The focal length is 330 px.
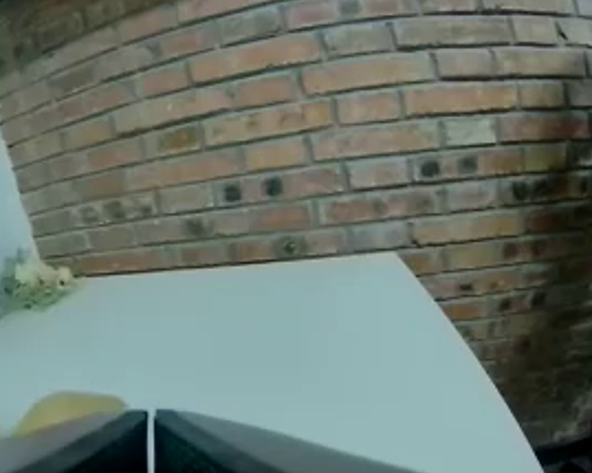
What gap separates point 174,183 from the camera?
61.9 cm

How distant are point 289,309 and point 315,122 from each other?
0.329 metres

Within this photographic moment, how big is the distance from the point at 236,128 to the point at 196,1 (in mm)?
248

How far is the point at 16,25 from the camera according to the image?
48.1cm

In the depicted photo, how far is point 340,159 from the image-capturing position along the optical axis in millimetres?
629

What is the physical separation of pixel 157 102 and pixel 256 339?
46.5 centimetres

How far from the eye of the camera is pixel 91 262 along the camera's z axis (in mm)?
656

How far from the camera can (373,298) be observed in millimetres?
521

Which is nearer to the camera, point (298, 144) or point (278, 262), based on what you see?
point (298, 144)

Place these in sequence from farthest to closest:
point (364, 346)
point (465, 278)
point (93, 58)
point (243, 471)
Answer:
point (465, 278) → point (93, 58) → point (364, 346) → point (243, 471)

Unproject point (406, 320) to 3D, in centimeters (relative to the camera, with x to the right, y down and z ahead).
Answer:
(14.9, 10.7, 45.8)

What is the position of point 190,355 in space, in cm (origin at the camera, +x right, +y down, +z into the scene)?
(-12.8, 15.5, 40.0)

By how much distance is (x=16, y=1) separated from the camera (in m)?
0.465

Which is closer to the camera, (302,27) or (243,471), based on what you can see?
(243,471)

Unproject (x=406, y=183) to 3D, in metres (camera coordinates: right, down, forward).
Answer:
(0.204, -0.096, 0.648)

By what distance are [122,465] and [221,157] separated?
23.08 inches

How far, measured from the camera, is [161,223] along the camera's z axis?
0.640 m

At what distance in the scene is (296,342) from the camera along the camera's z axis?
1.392ft

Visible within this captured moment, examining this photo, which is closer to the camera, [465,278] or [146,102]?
[146,102]

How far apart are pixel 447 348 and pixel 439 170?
1.177 ft

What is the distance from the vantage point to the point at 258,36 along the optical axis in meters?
0.556

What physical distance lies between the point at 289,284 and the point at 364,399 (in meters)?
0.275

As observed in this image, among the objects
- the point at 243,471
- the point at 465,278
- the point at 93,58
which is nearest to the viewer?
the point at 243,471
